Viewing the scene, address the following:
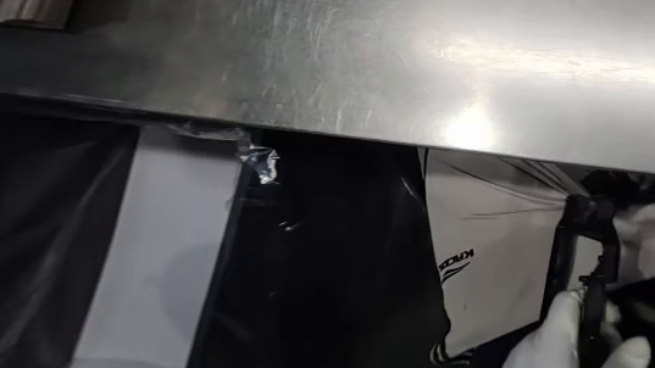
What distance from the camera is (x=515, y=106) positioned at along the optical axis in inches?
9.21

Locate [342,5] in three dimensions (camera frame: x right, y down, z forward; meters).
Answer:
(-0.006, -0.145, 0.286)

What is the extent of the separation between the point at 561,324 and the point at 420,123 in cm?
19.6

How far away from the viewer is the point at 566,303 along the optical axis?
0.28 meters

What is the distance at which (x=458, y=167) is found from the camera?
0.44m

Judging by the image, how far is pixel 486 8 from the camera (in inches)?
9.32

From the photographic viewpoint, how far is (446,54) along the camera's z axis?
25.4 cm

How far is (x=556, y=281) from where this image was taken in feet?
1.23

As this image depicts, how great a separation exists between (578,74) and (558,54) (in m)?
0.02

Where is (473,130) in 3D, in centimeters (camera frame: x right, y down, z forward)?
(6.7, -3.6, 25.1)

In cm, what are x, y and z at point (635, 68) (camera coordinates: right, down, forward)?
(15.0, -8.2, 19.0)

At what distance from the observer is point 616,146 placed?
20.6 cm

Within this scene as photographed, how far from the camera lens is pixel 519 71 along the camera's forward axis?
23.0cm

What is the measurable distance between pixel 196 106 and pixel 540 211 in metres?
0.27

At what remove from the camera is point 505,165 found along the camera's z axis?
1.379 feet

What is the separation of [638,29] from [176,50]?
0.29 m
